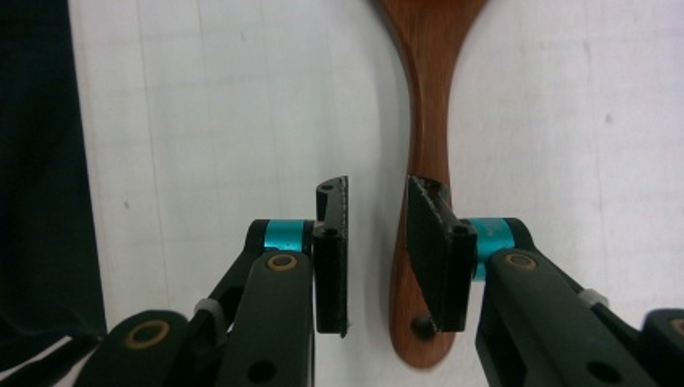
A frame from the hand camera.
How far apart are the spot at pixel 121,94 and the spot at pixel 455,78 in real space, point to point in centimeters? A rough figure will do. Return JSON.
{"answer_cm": 13}
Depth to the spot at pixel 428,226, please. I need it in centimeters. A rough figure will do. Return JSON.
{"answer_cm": 8}
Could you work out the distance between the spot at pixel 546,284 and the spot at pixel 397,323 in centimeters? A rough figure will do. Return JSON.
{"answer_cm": 8}
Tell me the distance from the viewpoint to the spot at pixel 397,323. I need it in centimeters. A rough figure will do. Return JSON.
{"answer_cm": 13}
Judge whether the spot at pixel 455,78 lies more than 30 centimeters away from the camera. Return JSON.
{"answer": false}
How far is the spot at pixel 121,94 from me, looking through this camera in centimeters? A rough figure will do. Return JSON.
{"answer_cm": 13}
